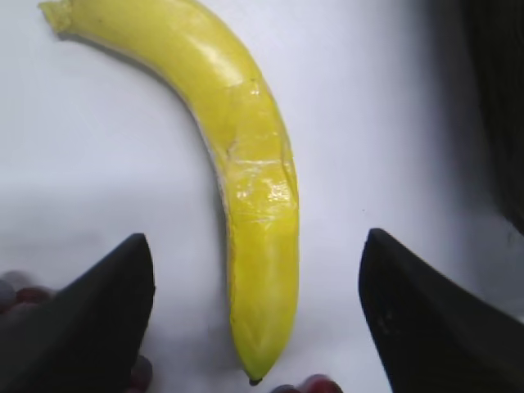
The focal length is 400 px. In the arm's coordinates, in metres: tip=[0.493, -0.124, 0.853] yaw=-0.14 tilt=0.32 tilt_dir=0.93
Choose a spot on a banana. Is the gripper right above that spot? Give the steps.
Banana: at (246, 172)
Going straight down, the gripper lands at: (244, 234)
Gap right in the picture ≈ 0.002 m
Gap up in the picture ≈ 0.024 m
Picture right, in the arm's axes = (cos(yaw), sin(yaw)) = (cos(-0.14), sin(-0.14)) = (0.990, -0.140)
Picture up, in the arm's axes = (-sin(yaw), cos(yaw)) = (0.140, 0.990)
Move = gap right · picture right + gap up · picture up = 0.002 · (0.990, -0.140) + 0.024 · (0.140, 0.990) = (0.005, 0.023) m
New position = tip + move = (0.493, -0.124) + (0.005, 0.023) = (0.498, -0.101) m
Length of the move = √(0.005² + 0.023²) = 0.024 m
Lined up (within 0.02 m)? 0.024 ≥ 0.02, so no
